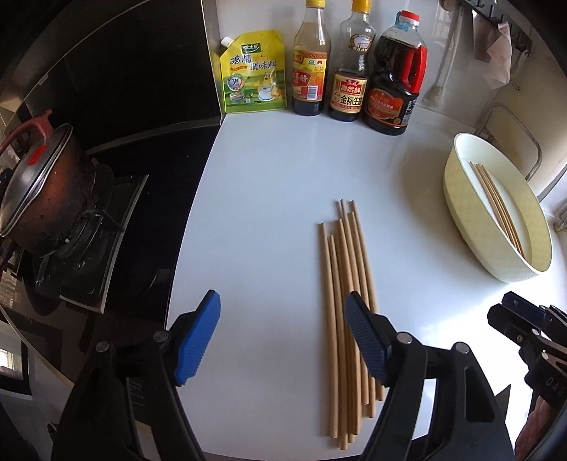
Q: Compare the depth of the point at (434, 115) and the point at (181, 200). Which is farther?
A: The point at (434, 115)
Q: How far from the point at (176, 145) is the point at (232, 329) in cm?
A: 33.8 cm
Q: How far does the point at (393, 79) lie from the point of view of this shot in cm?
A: 26.4 cm
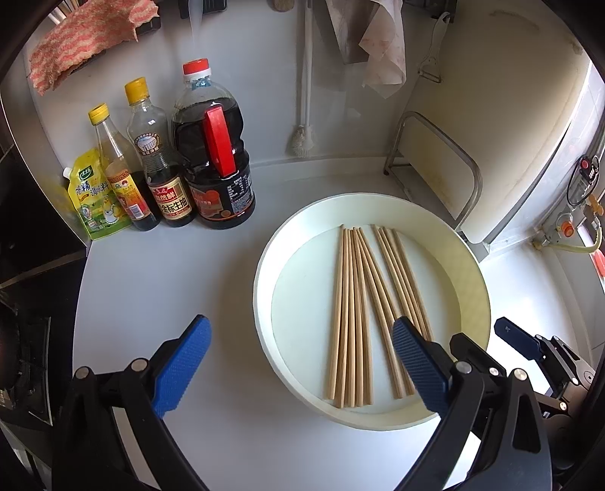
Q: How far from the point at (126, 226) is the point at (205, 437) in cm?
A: 40.3 cm
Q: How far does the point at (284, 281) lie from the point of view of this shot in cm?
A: 29.4 cm
